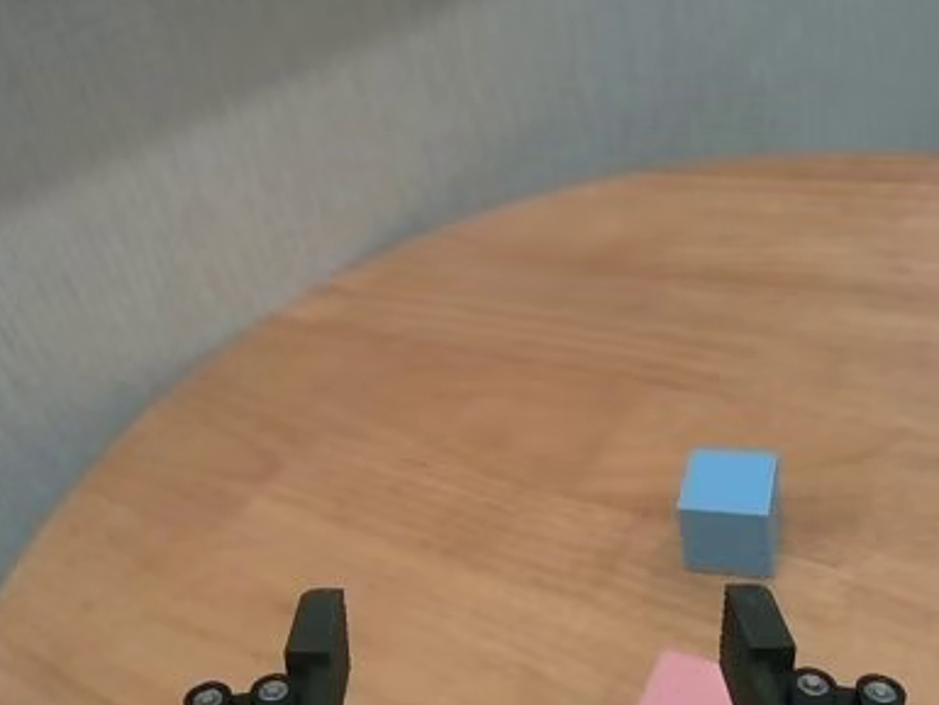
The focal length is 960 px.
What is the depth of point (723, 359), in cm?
42.3
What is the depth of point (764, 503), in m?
0.305
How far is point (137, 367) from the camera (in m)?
0.511
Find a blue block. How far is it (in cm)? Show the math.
Position in the image: (725, 511)
Endpoints: (724, 572), (731, 453)
Size in the image = sqrt((731 - 724)^2 + (572 - 453)^2) = 119 px
True size ≈ 4.0 cm
Distance from the camera = focal length * true size / size in the image = 960 * 4.0 / 119 = 32.3 cm
